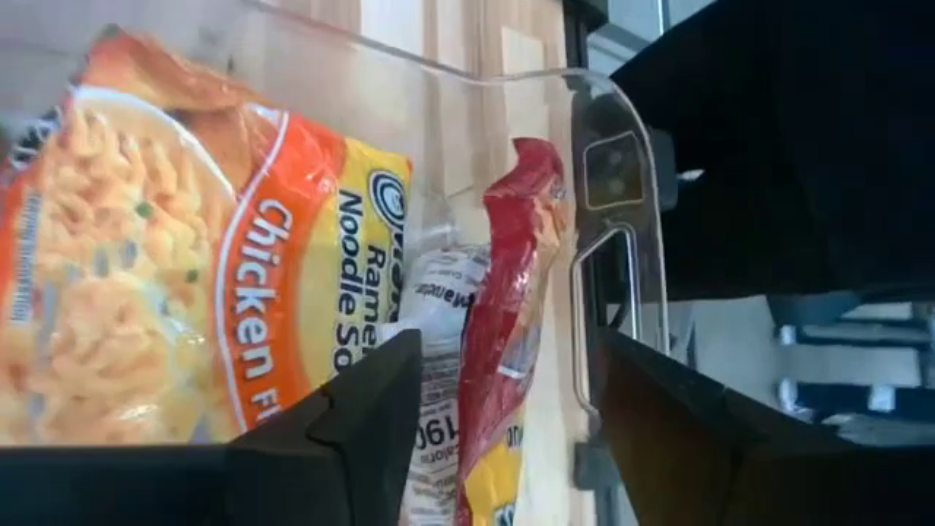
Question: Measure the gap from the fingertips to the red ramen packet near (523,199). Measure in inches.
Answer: I estimate 1.4 in.

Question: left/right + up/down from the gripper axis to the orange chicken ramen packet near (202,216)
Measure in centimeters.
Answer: You'd move 7.3 cm to the left and 2.9 cm up.

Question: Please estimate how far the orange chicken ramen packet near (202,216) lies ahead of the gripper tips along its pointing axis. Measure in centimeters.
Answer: About 1.0 cm.

